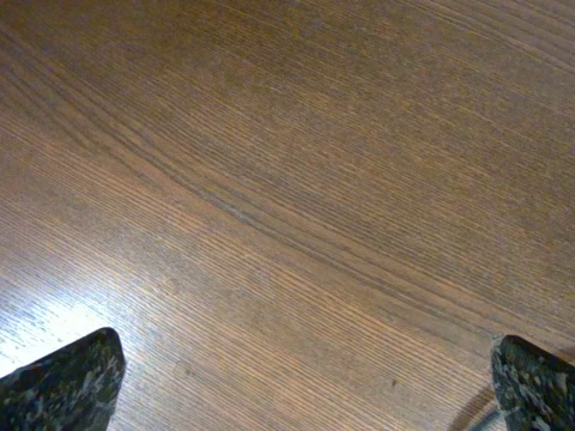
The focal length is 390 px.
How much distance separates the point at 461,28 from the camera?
0.225 meters

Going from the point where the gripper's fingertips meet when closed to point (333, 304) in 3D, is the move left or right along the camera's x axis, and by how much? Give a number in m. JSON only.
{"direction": "right", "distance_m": 0.021}

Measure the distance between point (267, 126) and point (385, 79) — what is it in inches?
3.04

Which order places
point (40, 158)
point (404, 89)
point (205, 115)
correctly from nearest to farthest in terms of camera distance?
point (404, 89) < point (205, 115) < point (40, 158)

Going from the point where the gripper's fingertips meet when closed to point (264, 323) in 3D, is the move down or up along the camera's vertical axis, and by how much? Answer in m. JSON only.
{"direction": "down", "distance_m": 0.031}

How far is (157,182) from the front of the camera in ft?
0.839

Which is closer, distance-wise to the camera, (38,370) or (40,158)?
(38,370)

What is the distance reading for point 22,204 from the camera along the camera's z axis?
0.900ft

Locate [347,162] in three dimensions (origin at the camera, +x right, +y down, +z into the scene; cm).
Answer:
(3.7, -3.2, 23.2)

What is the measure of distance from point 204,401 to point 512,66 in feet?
0.889

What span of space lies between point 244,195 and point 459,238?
0.130m

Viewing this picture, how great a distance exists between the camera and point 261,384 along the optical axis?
0.761 ft

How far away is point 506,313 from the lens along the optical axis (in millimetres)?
207

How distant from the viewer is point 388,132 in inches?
9.00

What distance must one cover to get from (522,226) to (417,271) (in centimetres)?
6.4

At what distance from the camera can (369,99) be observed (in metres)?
0.233

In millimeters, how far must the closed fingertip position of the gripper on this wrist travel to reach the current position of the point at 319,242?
138

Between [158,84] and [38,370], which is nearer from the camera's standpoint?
[38,370]

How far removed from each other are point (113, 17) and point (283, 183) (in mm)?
168

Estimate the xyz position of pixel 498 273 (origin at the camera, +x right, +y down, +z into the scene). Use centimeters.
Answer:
(11.9, 3.3, 20.9)

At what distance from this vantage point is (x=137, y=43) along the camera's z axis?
26.8 centimetres

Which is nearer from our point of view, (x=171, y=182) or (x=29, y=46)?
(x=171, y=182)

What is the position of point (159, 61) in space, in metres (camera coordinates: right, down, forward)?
(-0.084, -0.102, 0.263)

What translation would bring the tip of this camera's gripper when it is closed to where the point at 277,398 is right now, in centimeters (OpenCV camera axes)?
(-1.2, 7.4, 13.4)

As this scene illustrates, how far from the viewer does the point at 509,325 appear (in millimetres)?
206

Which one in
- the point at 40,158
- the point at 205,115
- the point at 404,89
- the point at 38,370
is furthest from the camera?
the point at 40,158

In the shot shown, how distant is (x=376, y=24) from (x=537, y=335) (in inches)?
8.06
